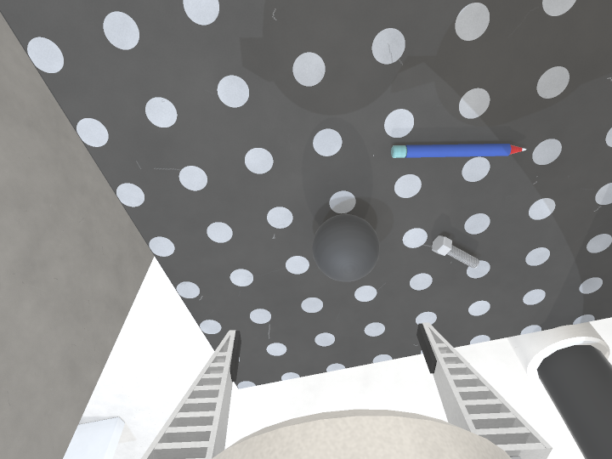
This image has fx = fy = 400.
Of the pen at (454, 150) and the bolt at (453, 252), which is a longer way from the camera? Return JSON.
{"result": "bolt"}
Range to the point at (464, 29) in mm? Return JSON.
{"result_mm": 266}
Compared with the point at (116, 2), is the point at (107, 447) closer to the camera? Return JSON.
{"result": false}
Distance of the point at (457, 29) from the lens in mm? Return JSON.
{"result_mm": 266}
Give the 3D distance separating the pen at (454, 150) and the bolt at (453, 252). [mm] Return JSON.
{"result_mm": 100}
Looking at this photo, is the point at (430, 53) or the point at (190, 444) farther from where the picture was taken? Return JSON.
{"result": "point at (430, 53)"}
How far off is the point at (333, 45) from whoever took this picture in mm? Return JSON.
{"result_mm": 270}
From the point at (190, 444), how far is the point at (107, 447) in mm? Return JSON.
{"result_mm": 2025}
